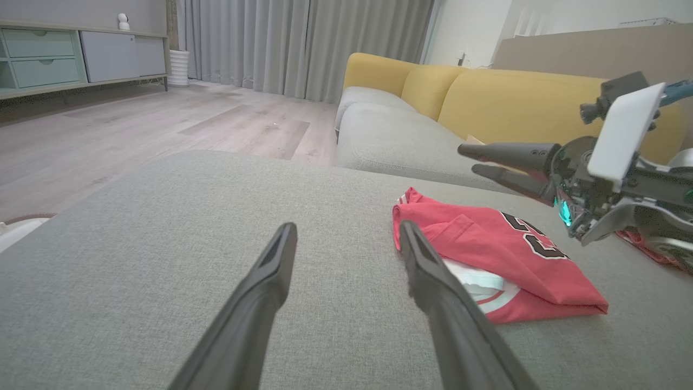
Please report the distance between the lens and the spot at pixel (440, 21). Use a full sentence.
The distance from the camera to the spot at pixel (440, 21) is 2.90 m.
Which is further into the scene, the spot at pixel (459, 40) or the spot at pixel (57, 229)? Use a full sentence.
For the spot at pixel (459, 40) versus the spot at pixel (57, 229), the deeper object is the spot at pixel (459, 40).
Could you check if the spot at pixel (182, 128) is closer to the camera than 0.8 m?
No.
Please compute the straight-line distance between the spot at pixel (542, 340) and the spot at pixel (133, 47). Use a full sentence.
The spot at pixel (542, 340) and the spot at pixel (133, 47) sit about 2.98 m from each other.
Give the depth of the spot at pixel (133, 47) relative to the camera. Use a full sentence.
Looking through the camera, the spot at pixel (133, 47) is about 2.05 m away.
